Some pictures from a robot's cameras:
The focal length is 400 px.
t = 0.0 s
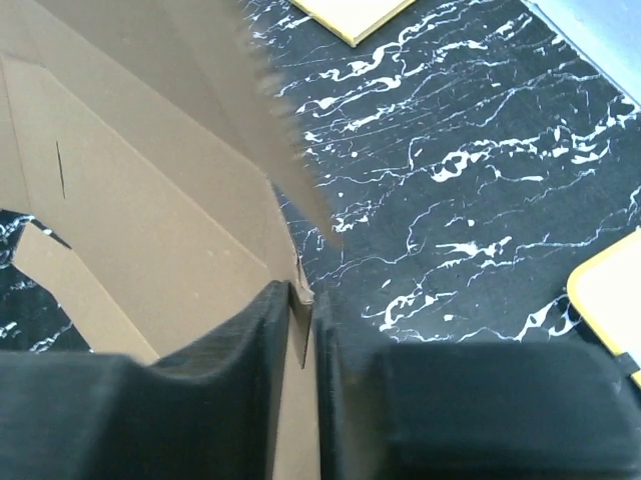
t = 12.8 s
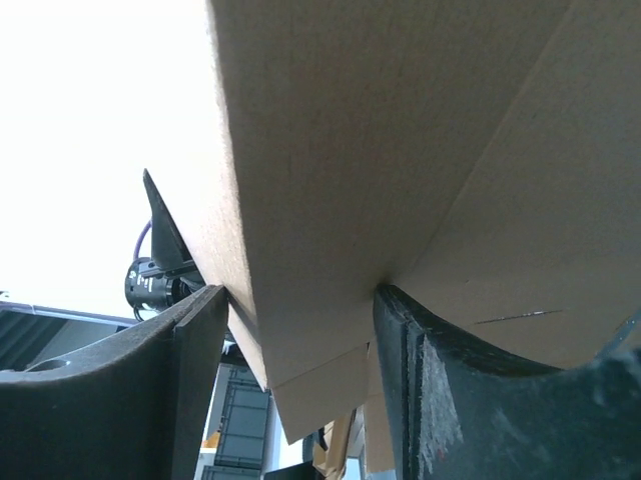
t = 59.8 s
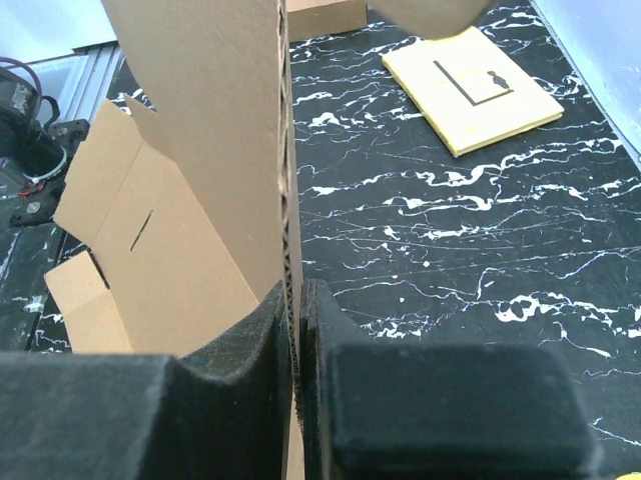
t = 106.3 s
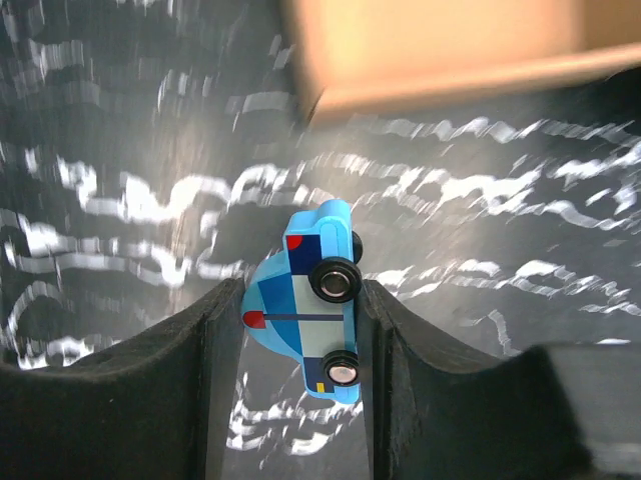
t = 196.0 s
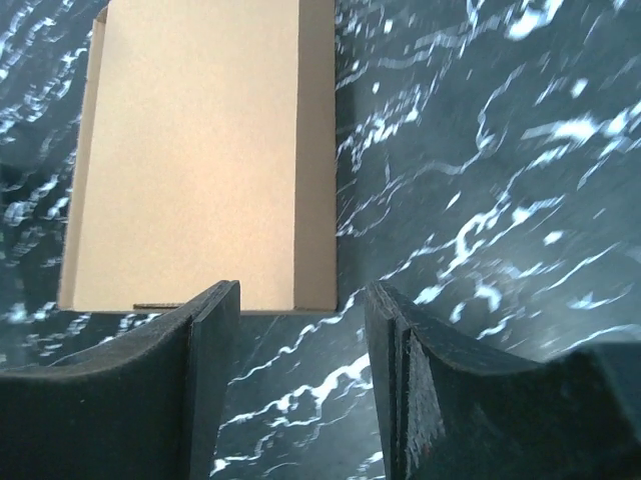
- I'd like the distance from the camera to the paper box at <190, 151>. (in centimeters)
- 26.0 cm
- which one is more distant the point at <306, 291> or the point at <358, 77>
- The point at <358, 77>
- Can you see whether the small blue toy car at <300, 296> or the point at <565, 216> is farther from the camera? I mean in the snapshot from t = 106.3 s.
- The point at <565, 216>
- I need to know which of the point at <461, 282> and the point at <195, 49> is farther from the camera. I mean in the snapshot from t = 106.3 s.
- The point at <461, 282>
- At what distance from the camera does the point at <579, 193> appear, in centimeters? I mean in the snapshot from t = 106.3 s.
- 25.8 cm
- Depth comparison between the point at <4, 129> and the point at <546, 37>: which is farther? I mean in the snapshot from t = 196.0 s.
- The point at <4, 129>
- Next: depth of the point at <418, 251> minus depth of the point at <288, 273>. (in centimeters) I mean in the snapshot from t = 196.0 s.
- 3.5 cm
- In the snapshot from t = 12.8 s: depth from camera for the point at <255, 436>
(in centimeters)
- 264.8 cm
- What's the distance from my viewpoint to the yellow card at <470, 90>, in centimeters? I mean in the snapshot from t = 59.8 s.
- 52.0 cm
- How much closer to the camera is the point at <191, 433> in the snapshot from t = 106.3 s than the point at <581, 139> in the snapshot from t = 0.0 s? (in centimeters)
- 28.0 cm
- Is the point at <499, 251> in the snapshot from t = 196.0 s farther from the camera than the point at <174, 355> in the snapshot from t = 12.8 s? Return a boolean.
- True
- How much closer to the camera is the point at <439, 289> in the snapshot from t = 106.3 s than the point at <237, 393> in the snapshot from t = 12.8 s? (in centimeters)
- 260.0 cm
